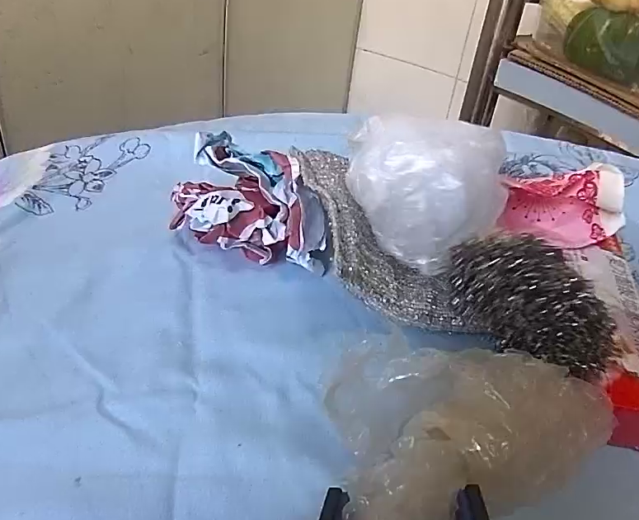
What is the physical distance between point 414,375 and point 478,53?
0.499 metres

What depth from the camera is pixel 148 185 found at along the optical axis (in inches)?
11.02

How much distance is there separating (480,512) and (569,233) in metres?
0.176

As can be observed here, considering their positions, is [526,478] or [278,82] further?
[278,82]

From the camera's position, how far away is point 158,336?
0.647ft

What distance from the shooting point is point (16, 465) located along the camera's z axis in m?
0.147

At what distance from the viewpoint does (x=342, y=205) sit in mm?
188

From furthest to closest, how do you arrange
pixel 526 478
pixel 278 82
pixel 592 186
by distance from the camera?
1. pixel 278 82
2. pixel 592 186
3. pixel 526 478

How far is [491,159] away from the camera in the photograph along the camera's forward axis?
182 millimetres

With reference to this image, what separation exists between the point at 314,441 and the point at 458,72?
0.964m

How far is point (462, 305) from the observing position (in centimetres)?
17.6

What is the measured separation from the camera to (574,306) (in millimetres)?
154

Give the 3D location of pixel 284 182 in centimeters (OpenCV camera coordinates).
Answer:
(-1.5, -3.2, 20.9)

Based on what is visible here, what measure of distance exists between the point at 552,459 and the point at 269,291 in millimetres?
138

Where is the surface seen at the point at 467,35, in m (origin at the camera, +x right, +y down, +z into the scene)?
(0.267, -0.461, 0.917)

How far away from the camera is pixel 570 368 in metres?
0.151

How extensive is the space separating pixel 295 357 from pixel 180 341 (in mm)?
47

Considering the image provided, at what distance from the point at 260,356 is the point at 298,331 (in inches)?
0.78

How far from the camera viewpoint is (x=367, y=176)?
0.181 m

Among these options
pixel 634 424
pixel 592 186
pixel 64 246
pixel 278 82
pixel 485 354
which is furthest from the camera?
pixel 278 82

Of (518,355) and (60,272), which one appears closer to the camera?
(518,355)

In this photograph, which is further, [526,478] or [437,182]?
[437,182]

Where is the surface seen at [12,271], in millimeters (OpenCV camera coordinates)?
(-155, -3, 223)
